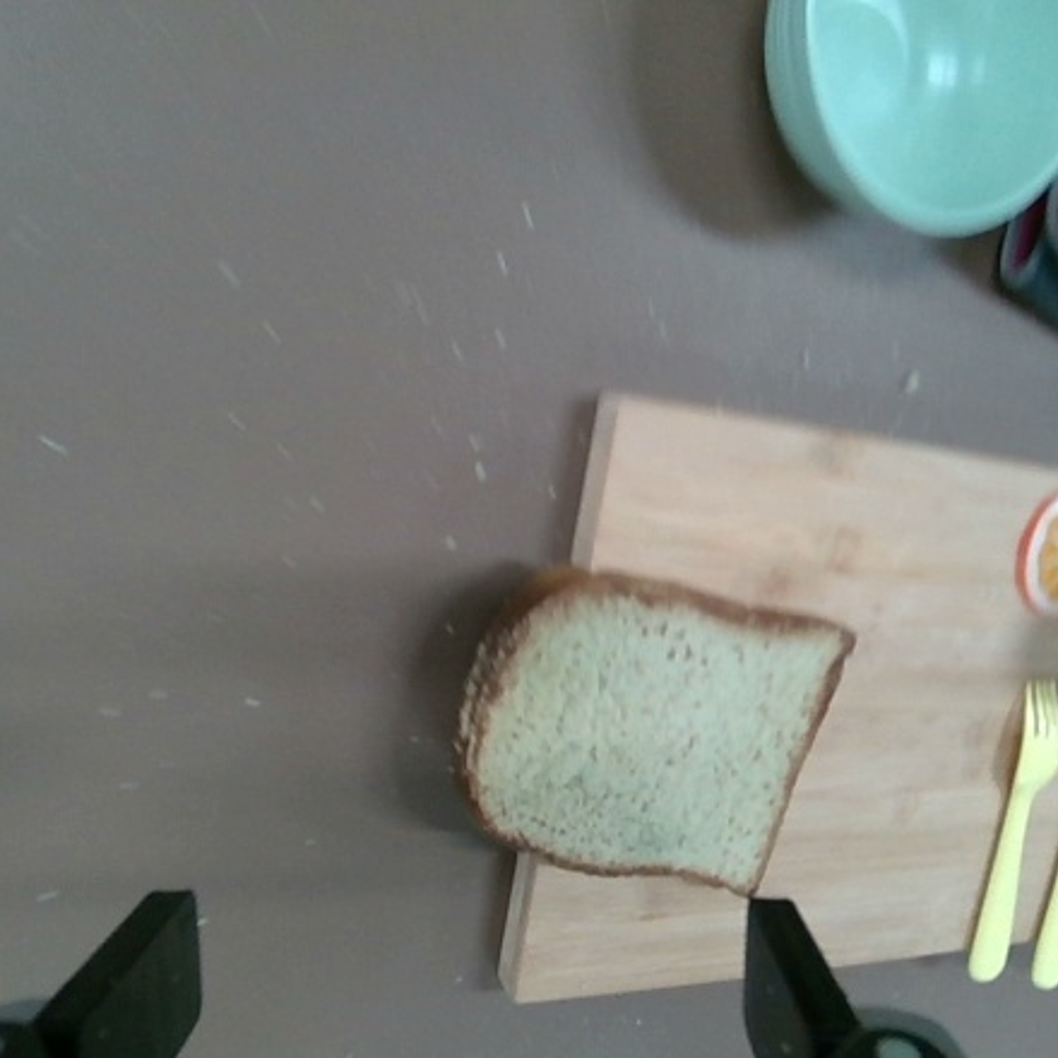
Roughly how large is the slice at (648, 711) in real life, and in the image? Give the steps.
True size ≈ 11.1 cm
Opposite edges: (610, 874), (678, 586)
Apparent size = √((678 - 610)² + (874 - 586)²) = 296 px
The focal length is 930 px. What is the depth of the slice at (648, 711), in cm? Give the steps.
Distance = focal length × true size / apparent size = 930 × 11.1 / 296 = 34.9 cm
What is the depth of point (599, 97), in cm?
30.3
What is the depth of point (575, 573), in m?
0.33
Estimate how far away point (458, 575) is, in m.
0.33
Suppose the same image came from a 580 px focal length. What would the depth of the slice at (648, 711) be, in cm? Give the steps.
Distance = focal length × true size / apparent size = 580 × 11.1 / 296 = 21.8 cm
